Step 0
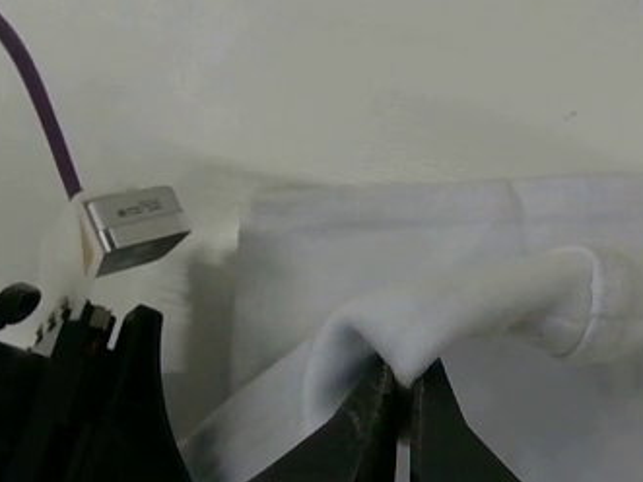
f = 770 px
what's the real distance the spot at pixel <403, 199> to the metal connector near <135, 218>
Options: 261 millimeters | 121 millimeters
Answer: 121 millimeters
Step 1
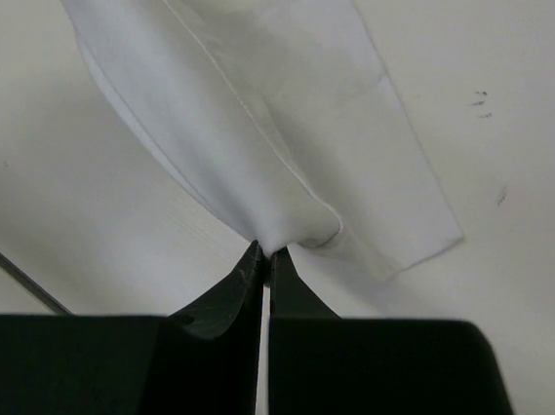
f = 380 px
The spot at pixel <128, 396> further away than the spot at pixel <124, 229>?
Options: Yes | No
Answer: No
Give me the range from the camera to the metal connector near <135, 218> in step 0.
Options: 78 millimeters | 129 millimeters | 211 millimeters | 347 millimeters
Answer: 347 millimeters
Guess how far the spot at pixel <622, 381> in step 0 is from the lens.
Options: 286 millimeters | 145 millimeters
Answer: 286 millimeters
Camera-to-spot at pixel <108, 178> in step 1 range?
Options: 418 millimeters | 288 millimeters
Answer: 418 millimeters
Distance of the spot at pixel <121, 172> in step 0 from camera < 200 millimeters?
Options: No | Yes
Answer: No
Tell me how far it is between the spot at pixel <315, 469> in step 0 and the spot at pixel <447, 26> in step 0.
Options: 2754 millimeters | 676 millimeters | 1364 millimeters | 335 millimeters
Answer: 335 millimeters
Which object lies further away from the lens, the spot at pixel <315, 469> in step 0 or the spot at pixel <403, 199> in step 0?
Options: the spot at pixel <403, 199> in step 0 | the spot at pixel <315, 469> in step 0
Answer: the spot at pixel <403, 199> in step 0
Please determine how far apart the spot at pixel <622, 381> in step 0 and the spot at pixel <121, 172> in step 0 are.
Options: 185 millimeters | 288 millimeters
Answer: 288 millimeters
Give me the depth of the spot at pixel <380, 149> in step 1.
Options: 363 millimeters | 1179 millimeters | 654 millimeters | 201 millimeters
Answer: 363 millimeters
